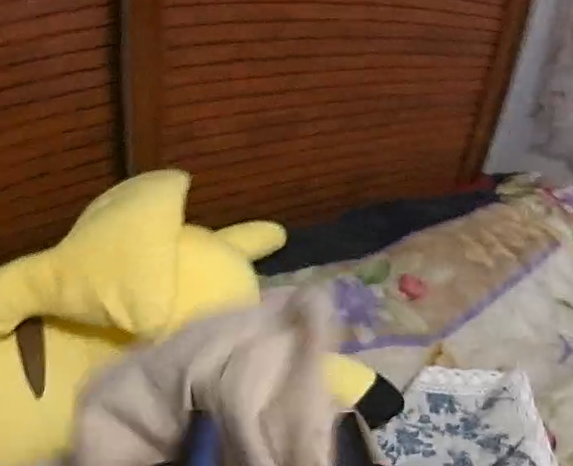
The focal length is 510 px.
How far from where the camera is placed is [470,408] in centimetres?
56.1

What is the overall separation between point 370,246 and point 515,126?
4.762 feet

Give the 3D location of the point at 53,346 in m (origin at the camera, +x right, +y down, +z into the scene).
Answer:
(-0.193, 0.090, 0.381)

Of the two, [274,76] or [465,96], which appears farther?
[465,96]

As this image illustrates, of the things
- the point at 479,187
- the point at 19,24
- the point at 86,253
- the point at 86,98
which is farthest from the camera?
the point at 479,187

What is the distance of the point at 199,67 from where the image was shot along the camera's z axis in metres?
0.574

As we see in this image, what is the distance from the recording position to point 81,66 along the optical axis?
52.8 cm

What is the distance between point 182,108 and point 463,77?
0.532 m

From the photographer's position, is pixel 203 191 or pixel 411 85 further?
pixel 411 85

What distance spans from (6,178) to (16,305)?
0.252 metres

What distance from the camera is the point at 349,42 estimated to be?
675mm

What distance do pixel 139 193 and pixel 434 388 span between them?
1.318ft

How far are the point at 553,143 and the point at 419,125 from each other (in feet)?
3.848

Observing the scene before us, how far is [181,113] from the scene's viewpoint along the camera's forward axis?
1.947 ft

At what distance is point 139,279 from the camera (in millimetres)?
376

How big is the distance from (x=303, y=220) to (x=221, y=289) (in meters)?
0.408

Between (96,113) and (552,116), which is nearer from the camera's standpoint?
(96,113)

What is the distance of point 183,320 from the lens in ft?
1.297

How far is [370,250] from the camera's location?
716 millimetres

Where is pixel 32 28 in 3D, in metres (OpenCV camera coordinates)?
(-0.269, -0.229, 0.469)

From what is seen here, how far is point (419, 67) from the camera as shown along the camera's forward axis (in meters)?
0.778

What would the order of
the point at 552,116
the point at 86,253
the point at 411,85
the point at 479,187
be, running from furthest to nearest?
the point at 552,116 > the point at 479,187 > the point at 411,85 > the point at 86,253

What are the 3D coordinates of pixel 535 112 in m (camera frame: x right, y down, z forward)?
(0.955, -0.487, 1.756)
